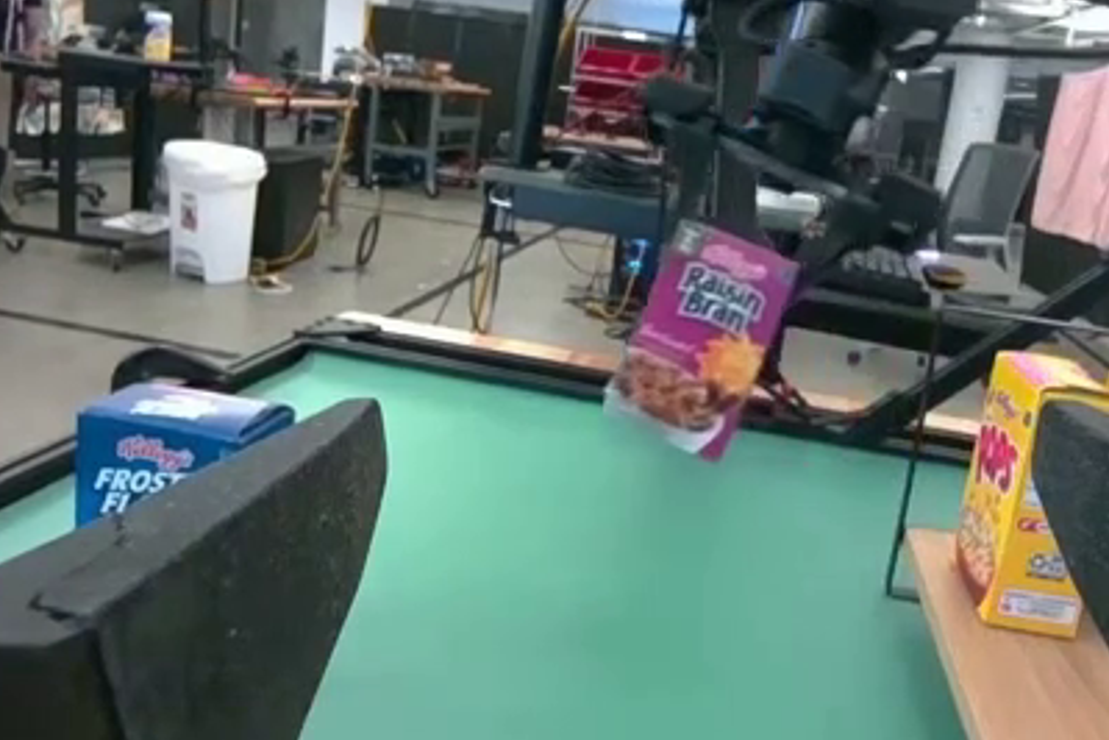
Input: How wide is the pink Raisin Bran cereal box at pixel (690, 368), for grasping purposes? Tell me briefly.
Output: Approximately 7.0 cm.
Input: Who's farther from the camera here, the pink Raisin Bran cereal box at pixel (690, 368) or the yellow cereal box at pixel (1010, 563)? Tell me briefly.
Output: The pink Raisin Bran cereal box.
Input: Guess the length of the pink Raisin Bran cereal box at pixel (690, 368). Tell me briefly.
Output: around 11.5 cm
